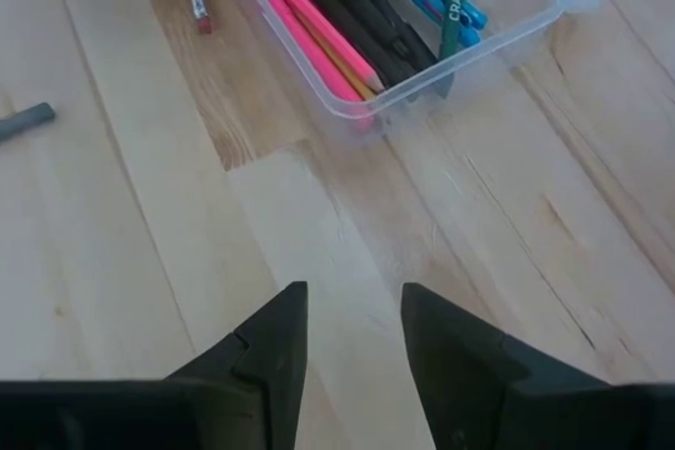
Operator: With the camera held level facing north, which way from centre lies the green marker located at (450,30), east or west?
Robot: East.
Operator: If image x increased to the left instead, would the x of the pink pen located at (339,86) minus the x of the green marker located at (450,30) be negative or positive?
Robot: Positive.
